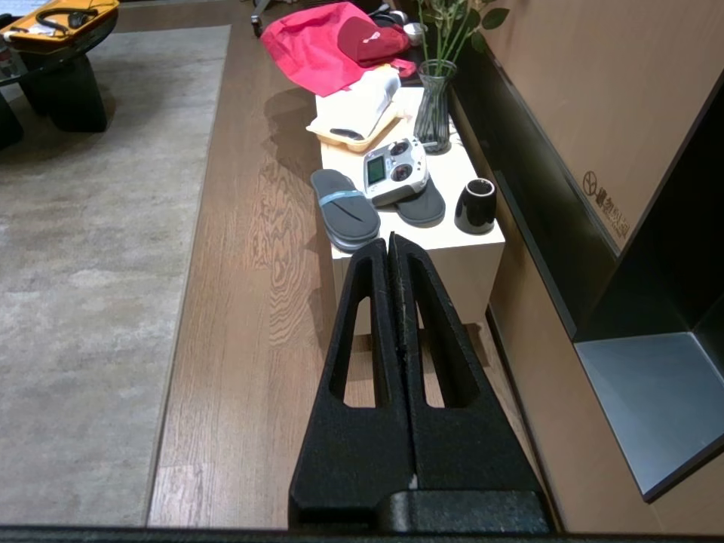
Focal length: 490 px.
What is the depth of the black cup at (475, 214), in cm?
108.7
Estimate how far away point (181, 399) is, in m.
1.268
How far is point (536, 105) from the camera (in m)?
1.042
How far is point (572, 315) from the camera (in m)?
0.963
